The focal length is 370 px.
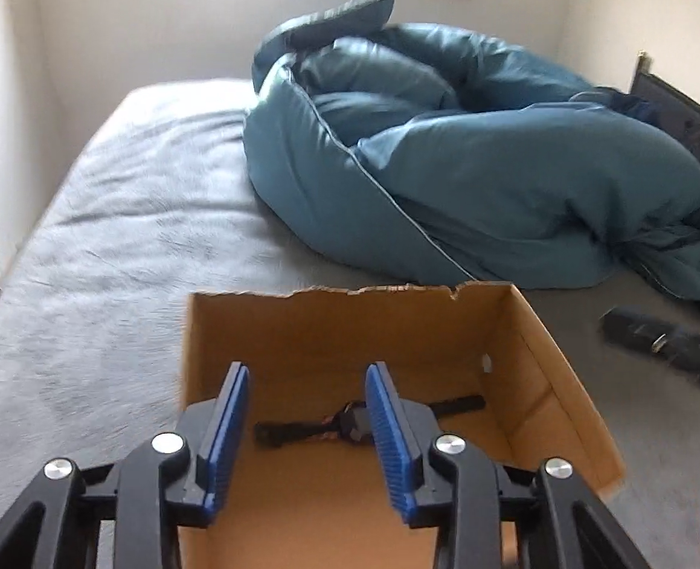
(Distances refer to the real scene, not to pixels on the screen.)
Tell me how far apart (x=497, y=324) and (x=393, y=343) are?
0.367ft

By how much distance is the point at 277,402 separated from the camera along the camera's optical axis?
0.320 m

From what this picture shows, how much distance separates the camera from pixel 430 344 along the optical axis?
36.6 cm

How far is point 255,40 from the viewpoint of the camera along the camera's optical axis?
4.441 ft

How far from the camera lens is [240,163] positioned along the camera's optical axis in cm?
62.3

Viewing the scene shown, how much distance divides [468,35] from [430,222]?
441 mm

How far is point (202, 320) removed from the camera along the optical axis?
10.54 inches

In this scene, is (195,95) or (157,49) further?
(157,49)

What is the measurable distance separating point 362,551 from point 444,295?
0.226 m

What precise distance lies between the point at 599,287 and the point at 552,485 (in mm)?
635

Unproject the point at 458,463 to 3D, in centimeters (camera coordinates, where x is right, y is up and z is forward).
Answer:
(2.6, -4.1, 7.7)

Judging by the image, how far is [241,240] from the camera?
1.622ft

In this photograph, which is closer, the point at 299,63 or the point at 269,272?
the point at 269,272

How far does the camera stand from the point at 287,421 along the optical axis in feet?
1.011

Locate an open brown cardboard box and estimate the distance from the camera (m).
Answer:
(569, 393), 0.263 m

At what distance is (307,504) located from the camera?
0.255 meters

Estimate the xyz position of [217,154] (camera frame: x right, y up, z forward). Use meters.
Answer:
(-0.240, 0.241, 0.627)

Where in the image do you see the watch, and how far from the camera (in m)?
[351,420], 0.309 m
